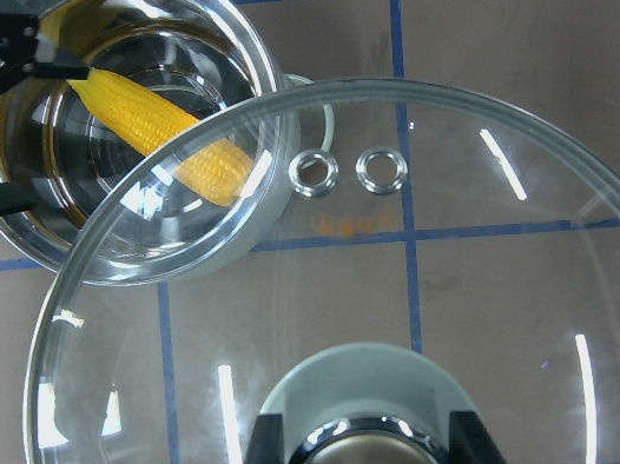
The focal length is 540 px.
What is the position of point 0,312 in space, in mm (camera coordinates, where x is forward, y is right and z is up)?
(547, -306, -80)

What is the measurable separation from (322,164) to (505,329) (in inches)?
13.45

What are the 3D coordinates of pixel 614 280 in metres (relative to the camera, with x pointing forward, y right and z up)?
(0.465, 0.266, -0.043)

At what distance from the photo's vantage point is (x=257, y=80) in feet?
1.294

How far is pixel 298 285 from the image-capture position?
0.504 m

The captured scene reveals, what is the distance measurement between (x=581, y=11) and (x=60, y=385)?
0.522m

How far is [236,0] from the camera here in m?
0.522

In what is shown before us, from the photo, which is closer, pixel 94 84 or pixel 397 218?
pixel 94 84

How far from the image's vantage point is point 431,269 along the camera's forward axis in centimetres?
51.1

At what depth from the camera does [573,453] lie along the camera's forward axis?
49.3 centimetres

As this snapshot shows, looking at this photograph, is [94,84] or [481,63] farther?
[481,63]

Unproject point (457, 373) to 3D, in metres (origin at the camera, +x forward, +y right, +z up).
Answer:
(0.511, 0.140, -0.135)

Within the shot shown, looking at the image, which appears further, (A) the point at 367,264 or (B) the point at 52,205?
(A) the point at 367,264

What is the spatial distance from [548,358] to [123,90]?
0.444 m

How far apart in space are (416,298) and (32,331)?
1.240 feet

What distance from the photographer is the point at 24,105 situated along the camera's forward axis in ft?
1.437

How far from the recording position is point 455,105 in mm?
187

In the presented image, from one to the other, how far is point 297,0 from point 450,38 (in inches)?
5.84

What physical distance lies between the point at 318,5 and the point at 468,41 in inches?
5.69

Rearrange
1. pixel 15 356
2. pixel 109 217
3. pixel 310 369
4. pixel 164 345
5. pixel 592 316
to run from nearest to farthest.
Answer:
pixel 310 369, pixel 109 217, pixel 164 345, pixel 592 316, pixel 15 356

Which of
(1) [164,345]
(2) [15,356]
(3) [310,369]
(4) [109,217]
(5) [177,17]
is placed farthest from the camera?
(2) [15,356]

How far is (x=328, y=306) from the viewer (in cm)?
50.4

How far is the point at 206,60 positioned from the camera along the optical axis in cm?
47.0
